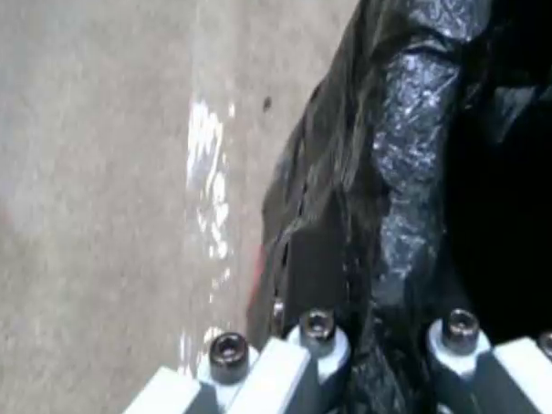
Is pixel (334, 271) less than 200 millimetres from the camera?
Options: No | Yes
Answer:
Yes
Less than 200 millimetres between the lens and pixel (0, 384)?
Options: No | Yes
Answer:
No
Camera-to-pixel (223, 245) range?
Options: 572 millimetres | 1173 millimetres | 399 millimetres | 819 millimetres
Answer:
399 millimetres
